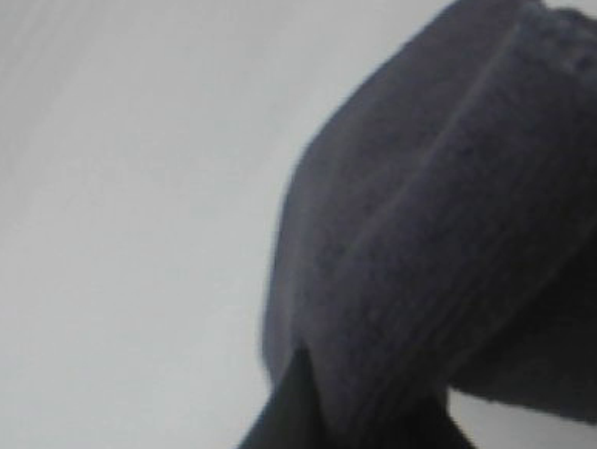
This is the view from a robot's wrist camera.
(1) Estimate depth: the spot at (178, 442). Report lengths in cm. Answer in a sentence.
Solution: The spot at (178, 442) appears at a camera distance of 39.8 cm.
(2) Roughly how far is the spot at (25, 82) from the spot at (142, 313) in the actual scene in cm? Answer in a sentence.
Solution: A string stretched from the spot at (25, 82) to the spot at (142, 313) would measure 15.7 cm.
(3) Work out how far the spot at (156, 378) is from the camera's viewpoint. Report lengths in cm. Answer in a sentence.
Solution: Measured from the camera, the spot at (156, 378) is 40.6 cm away.
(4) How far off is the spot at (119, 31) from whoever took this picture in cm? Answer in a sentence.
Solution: From where the picture was taken, the spot at (119, 31) is about 44.0 cm away.
